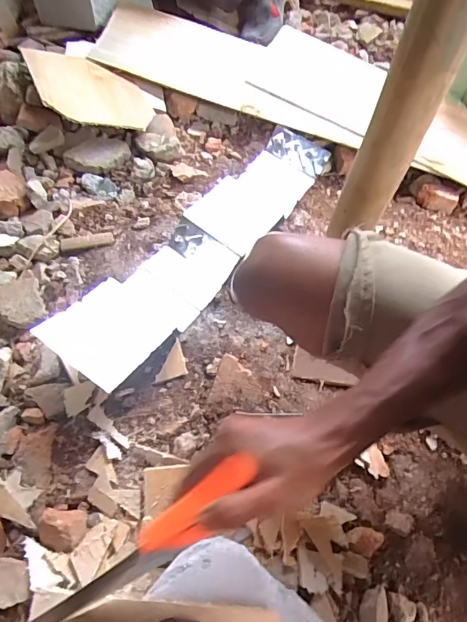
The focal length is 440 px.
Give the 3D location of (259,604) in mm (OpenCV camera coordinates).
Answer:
(25, 282, 422)

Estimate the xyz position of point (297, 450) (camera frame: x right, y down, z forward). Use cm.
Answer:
(4.6, 10.0, 31.3)

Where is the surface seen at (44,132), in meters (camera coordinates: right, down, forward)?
(-0.363, -0.343, 0.844)

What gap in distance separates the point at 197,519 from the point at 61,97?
803mm

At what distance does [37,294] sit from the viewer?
2.238ft

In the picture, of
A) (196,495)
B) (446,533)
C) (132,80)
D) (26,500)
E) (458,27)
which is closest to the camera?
(196,495)

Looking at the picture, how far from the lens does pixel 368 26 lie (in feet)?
4.214

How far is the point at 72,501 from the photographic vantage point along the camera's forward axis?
1.732 feet

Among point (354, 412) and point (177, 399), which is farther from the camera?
point (177, 399)

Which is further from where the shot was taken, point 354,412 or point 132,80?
point 132,80

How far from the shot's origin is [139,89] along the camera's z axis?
0.941 m

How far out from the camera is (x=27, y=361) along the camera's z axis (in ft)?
2.080

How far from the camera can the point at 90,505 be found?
0.531 m

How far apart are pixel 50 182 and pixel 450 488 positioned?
0.840 m

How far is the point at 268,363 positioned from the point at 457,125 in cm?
72.9

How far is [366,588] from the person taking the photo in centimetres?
55.1

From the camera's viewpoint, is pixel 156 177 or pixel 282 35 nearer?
pixel 156 177

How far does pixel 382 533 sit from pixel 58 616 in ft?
1.297

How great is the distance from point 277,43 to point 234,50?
0.337 feet

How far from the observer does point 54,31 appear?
1.002 metres

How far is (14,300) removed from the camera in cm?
65.9

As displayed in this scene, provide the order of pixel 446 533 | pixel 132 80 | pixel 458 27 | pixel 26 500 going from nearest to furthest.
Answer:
1. pixel 458 27
2. pixel 26 500
3. pixel 446 533
4. pixel 132 80

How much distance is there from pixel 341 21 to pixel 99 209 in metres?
1.004
